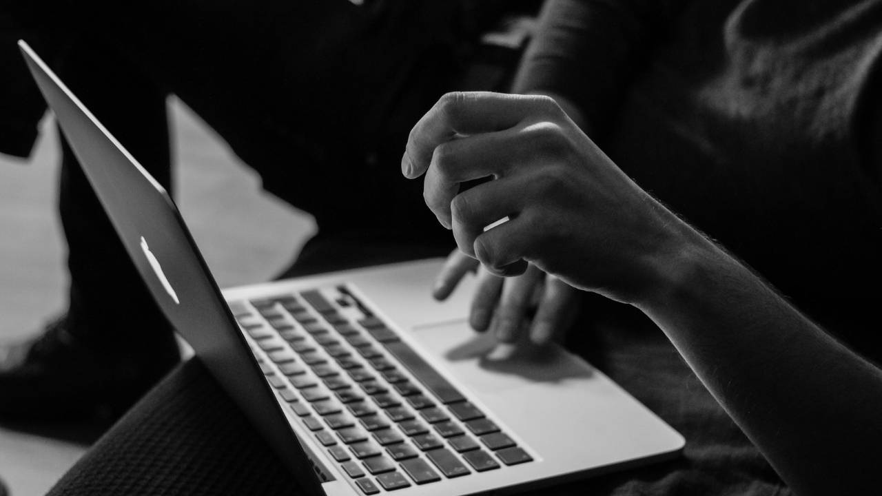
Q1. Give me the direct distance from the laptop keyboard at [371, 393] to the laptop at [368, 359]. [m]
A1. 0.041 meters

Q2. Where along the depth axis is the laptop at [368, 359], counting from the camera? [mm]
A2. 774 millimeters

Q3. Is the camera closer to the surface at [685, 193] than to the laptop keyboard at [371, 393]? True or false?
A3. false

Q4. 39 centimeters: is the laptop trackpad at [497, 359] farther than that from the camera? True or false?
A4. true

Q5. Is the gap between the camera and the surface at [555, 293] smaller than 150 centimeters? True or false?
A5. true

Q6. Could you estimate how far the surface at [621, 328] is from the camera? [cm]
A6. 84.0 centimeters

